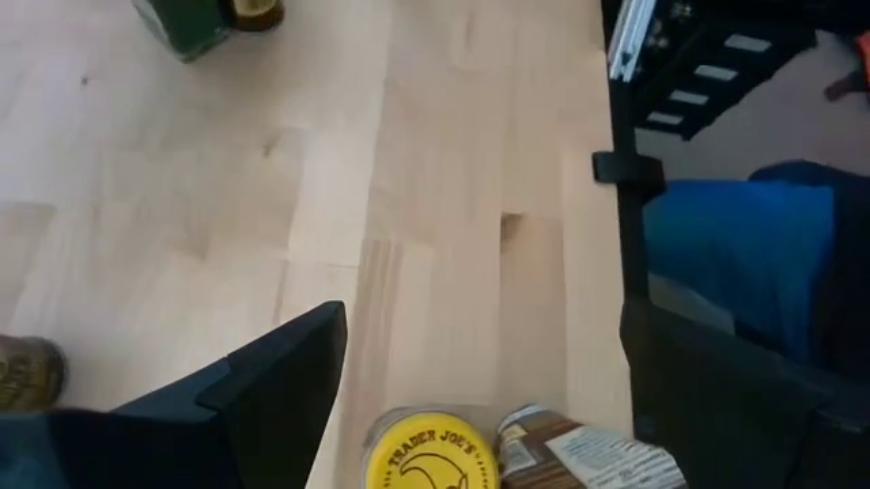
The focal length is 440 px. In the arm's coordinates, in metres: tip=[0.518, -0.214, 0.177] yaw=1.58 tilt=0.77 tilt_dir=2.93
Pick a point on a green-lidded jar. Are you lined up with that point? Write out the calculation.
Green-lidded jar: at (31, 357)
Spot straight below the gripper: (397, 387)
Gap right in the picture ~ -0.185 m
Gap up in the picture ~ 0.010 m
Picture right, in the arm's axes = (cos(yaw), sin(yaw)) = (cos(1.58), sin(1.58)) = (-0.009, 1.000)
Picture up, in the arm's axes = (-sin(yaw), cos(yaw)) = (-1.000, -0.009)
Move = gap right * picture right + gap up * picture up = -0.185 * (-0.009, 1.000) + 0.010 * (-1.000, -0.009) = (-0.008, -0.185) m
New position = tip + move = (0.518, -0.214) + (-0.008, -0.185) = (0.510, -0.399) m
Length of the move = sqrt((-0.008)**2 + (-0.185)**2) = 0.185 m
Lined up (within 0.02 m)? 0.185 >= 0.02, so no
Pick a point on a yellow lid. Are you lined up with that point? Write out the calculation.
Yellow lid: at (430, 453)
Spot straight below the gripper: (397, 387)
Gap right in the picture ~ 0.001 m
Gap up in the picture ~ -0.031 m
Picture right, in the arm's axes = (cos(yaw), sin(yaw)) = (cos(1.58), sin(1.58)) = (-0.009, 1.000)
Picture up, in the arm's axes = (-sin(yaw), cos(yaw)) = (-1.000, -0.009)
Move = gap right * picture right + gap up * picture up = 0.001 * (-0.009, 1.000) + (-0.031) * (-1.000, -0.009) = (0.031, 0.001) m
New position = tip + move = (0.518, -0.214) + (0.031, 0.001) = (0.549, -0.213) m
Length of the move = sqrt(0.031**2 + 0.001**2) = 0.031 m
Lined up (within 0.02 m)? 0.031 >= 0.02, so no
